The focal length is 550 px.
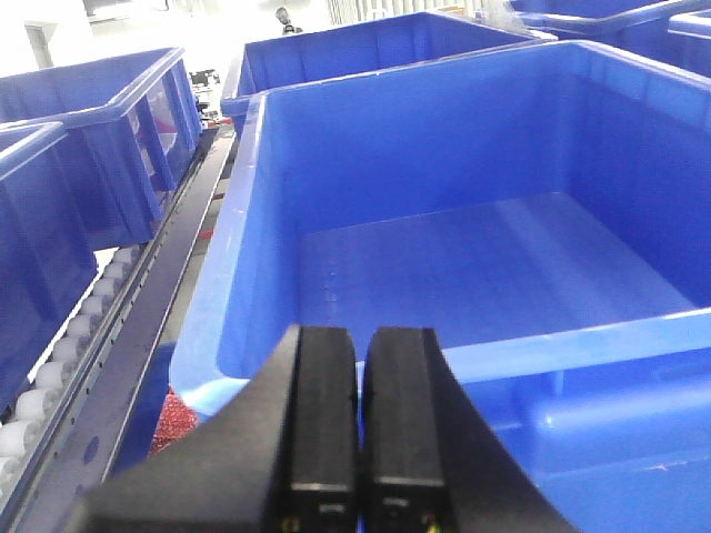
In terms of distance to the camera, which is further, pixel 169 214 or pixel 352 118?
pixel 169 214

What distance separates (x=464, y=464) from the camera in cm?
8.2

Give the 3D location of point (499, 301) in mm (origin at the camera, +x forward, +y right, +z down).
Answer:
(457, 130, 50)

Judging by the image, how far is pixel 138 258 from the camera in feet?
2.18

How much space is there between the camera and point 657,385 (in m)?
0.18

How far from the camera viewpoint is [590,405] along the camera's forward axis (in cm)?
17.6

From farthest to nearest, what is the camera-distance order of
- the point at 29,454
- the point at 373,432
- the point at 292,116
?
the point at 292,116
the point at 29,454
the point at 373,432

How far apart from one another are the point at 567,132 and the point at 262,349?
1.381ft

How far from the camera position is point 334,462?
0.284 feet

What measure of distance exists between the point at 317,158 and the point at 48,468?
357 millimetres

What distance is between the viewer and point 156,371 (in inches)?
17.36

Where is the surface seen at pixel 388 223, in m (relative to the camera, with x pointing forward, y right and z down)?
(0.600, 0.049, -0.019)

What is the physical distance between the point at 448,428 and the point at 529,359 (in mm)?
88

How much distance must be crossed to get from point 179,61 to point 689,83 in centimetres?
72.8

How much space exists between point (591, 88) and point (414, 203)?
0.664 ft

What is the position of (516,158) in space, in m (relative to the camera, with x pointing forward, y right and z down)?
(0.582, 0.183, -0.088)

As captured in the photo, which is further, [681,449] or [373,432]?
[681,449]

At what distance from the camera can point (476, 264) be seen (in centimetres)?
50.8

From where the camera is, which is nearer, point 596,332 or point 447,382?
point 447,382

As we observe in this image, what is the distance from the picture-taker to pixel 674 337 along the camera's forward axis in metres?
0.17

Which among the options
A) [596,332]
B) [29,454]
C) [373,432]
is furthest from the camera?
[29,454]

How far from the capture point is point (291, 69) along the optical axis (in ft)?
3.18

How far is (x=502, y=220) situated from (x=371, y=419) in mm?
506
